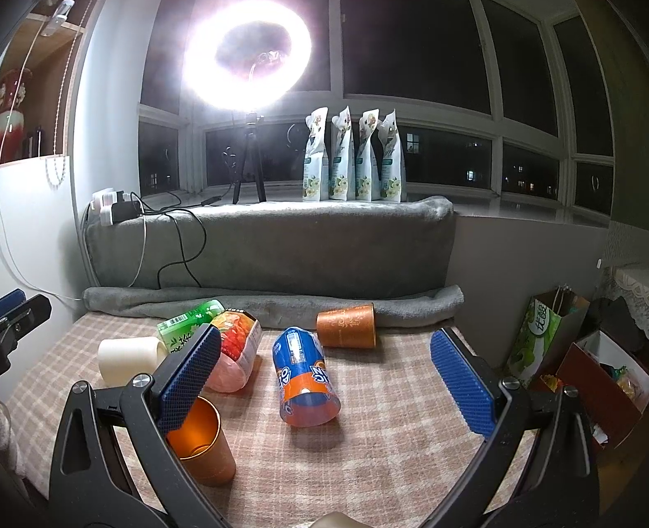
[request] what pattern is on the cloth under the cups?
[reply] It has a checked, plaid-like pattern in beige and brownish tones.
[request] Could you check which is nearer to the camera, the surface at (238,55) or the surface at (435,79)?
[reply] The closer one is the surface at (238,55).
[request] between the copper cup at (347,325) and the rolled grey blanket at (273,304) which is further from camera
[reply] The rolled grey blanket sits farther back.
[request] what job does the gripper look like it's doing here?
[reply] It looks set up to pick up or sort the cups and containers scattered in front of it.
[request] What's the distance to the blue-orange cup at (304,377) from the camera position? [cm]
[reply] That's 24.3 centimeters.
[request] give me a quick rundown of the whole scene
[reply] Two gripper arms with blue pads reach over a cloth-covered surface holding several cups and containers. Behind it are grey fabric, a lit ring light and four upright pouches on a ledge by dark windows. Bags and an open box sit off to the right.
